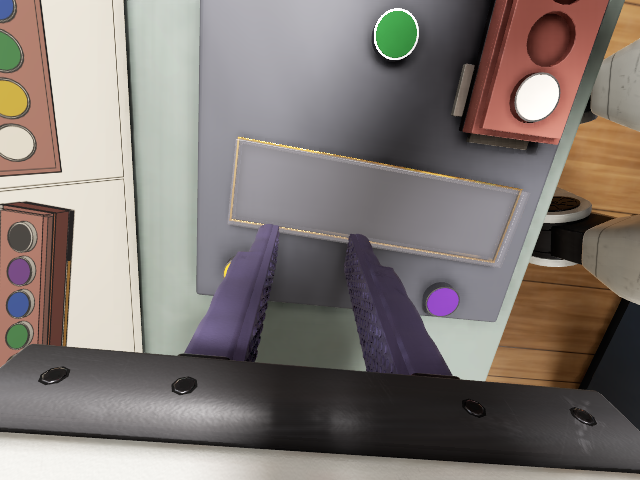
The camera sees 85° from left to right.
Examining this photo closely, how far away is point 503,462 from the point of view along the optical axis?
0.06 meters

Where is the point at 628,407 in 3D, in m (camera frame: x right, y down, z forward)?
(1.023, 0.555, 1.151)

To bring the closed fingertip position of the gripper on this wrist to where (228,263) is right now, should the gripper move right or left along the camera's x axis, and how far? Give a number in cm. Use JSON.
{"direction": "left", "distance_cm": 6.0}

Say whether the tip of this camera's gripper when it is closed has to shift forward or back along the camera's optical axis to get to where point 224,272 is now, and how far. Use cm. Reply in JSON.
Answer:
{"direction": "forward", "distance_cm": 3.8}

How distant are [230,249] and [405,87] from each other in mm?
159

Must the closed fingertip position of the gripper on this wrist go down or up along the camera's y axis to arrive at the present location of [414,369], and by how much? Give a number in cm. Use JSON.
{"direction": "down", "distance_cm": 3.1}

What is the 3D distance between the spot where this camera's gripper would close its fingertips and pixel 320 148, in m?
0.07

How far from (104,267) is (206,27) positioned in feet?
0.55

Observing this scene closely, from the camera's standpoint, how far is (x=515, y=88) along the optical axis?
19.7cm

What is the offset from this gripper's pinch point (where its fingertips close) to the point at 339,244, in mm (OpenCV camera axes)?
(19, -2, 44)

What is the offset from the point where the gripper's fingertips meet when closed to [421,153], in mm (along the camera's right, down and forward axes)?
(72, -63, 24)

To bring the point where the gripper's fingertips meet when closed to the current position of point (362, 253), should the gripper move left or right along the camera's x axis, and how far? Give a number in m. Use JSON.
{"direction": "right", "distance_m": 0.026}

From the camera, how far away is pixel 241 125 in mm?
221

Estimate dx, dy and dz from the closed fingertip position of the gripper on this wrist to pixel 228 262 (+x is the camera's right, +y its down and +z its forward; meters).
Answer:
(-0.060, 0.011, 0.036)

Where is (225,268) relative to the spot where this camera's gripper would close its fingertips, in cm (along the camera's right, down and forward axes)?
(-6.2, 1.5, 3.7)

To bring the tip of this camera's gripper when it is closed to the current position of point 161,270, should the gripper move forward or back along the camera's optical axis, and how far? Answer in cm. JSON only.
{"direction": "forward", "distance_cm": 6.0}

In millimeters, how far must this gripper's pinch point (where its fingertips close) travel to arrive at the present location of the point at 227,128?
94

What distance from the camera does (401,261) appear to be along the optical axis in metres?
0.26

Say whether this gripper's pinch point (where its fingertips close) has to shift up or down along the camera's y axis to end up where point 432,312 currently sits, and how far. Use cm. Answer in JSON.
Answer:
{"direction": "down", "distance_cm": 5.0}
